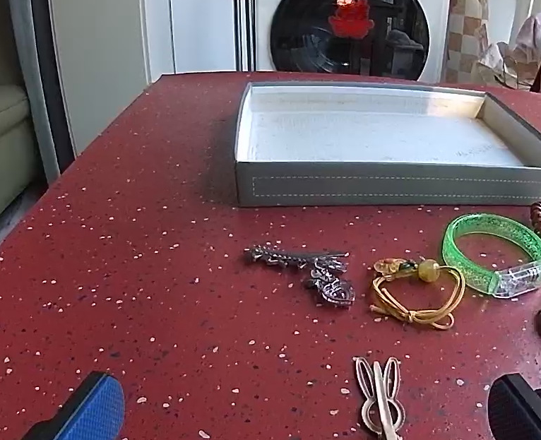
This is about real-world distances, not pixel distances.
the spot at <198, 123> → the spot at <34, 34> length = 85.6 cm
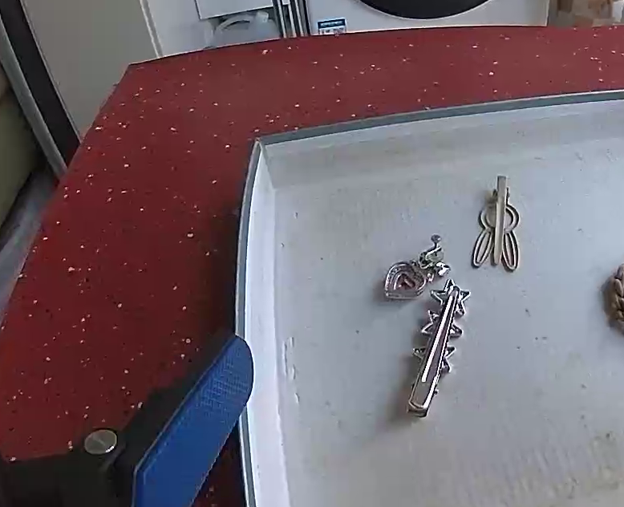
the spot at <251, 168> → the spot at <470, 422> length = 15.7 cm
